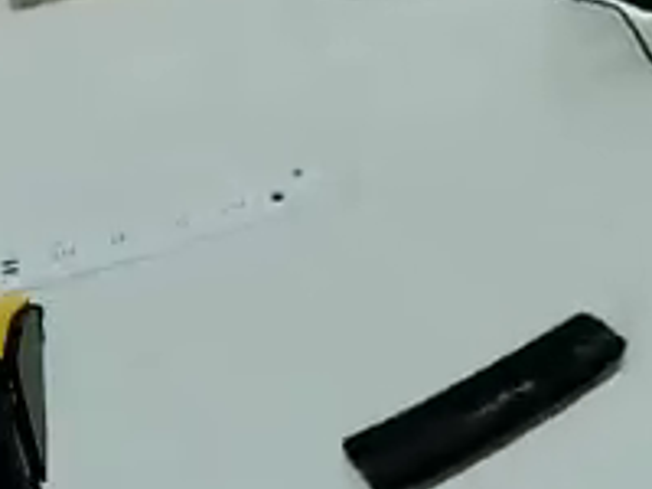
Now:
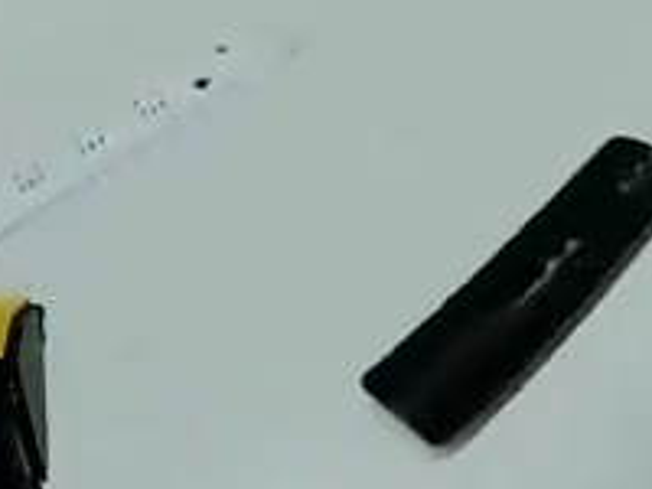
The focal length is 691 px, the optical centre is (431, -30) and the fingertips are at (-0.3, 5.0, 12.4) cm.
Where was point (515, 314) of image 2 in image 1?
[469, 424]
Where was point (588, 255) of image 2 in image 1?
[536, 394]
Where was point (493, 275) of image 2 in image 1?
[465, 390]
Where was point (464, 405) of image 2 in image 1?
[414, 476]
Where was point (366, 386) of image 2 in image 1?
[346, 447]
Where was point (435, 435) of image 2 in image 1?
out of view
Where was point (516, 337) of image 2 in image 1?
[466, 442]
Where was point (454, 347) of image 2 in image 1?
[420, 435]
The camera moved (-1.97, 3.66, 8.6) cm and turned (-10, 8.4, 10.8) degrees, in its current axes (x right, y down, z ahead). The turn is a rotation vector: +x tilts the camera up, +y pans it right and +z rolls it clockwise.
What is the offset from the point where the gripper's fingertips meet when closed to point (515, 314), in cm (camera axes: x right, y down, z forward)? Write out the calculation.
Same point in image 1: (469, 424)
Lens distortion: too large to triangulate
Depth by eye: about 21.9 cm
Right of the camera: about 2.9 cm
Down from the camera: about 12.0 cm
From the fingertips = (right, down, depth) - fingertips = (2.9, 12.0, 21.9) - (-0.3, 5.0, 12.4) = (3.2, 7.0, 9.5) cm
Between the fingers? no
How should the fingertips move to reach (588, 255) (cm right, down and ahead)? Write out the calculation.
Same point in image 1: (536, 394)
Lens distortion: too large to triangulate
Depth by eye: about 23.5 cm
Right of the camera: about 5.8 cm
Down from the camera: about 10.5 cm
From the fingertips = (right, down, depth) - fingertips = (5.8, 10.5, 23.5) - (-0.3, 5.0, 12.4) = (6.1, 5.5, 11.1) cm
Between the fingers? no
